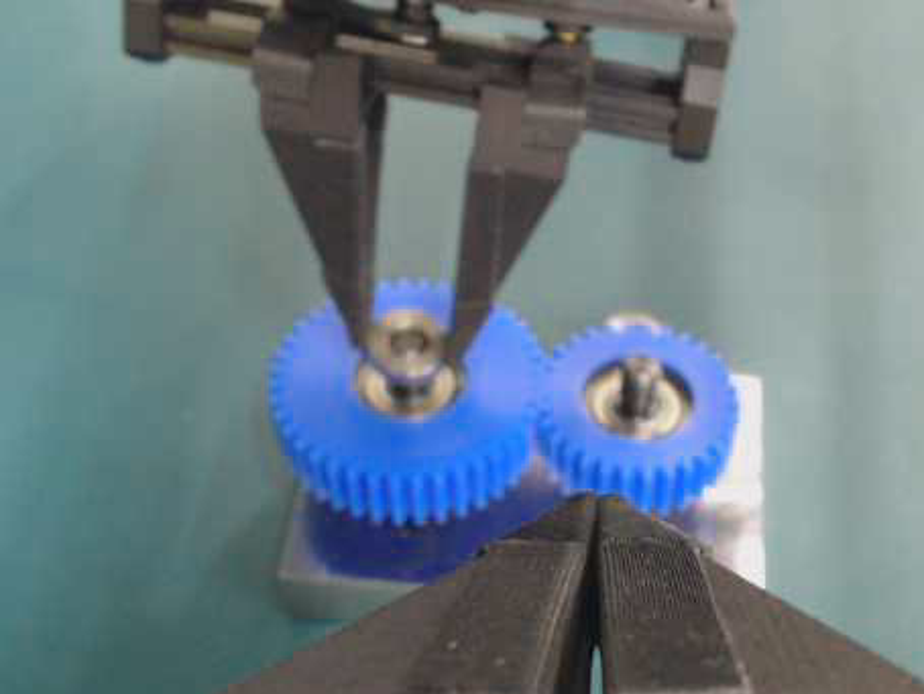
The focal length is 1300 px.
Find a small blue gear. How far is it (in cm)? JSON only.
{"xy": [387, 469], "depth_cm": 37.3}
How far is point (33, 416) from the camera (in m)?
0.456
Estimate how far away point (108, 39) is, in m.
0.591
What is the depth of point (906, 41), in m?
0.638
